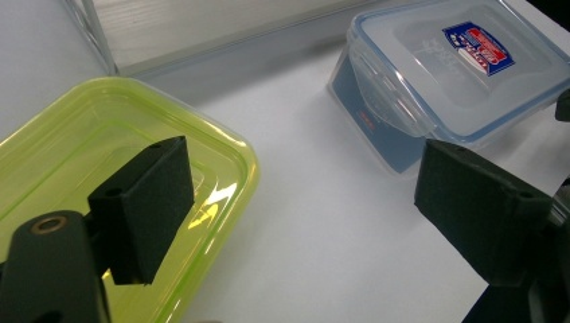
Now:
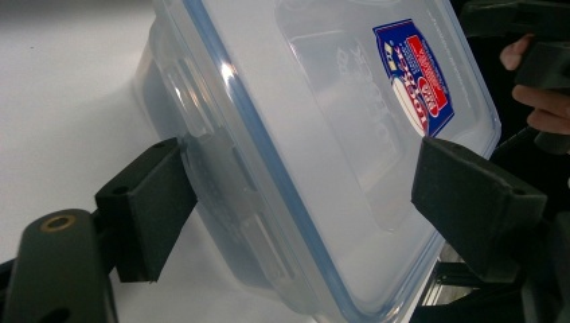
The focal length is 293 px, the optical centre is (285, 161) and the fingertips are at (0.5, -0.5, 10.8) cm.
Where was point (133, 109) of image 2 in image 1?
[329, 97]
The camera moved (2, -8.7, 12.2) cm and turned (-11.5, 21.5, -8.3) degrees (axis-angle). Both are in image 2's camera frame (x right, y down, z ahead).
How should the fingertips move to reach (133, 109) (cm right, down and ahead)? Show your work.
In image 1: (329, 97)
Lens distortion: small
With the camera's turn undone = (329, 97) rotated by (11.5, -21.5, 8.3) degrees = (231, 30)
Disparity in x = 231 - 133 = 98 px
Pixels from centre = 231 - 285 = -54 px
Depth = (focal length × move right - pixels from centre × move ahead) / disparity = (293 × 2 - (-54) × 12.2) / 98 = (586 - (-658.8)) / 98 = 1244.8 / 98 = 12.7 cm
Right of the camera = (x - centre x) × depth / focal length = (133 - 285) × 12.7 / 293 = -6.6 cm
Down from the camera = (y - centre y) × depth / focal length = (109 - 161) × 12.7 / 293 = -2.3 cm
From the fingertips = (right, down, depth) - fingertips = (-6.6, -2.3, 12.7) - (0.5, -0.5, 10.8) = (-7.1, -1.8, 1.9) cm
Would the fingertips close on that exact spot? no
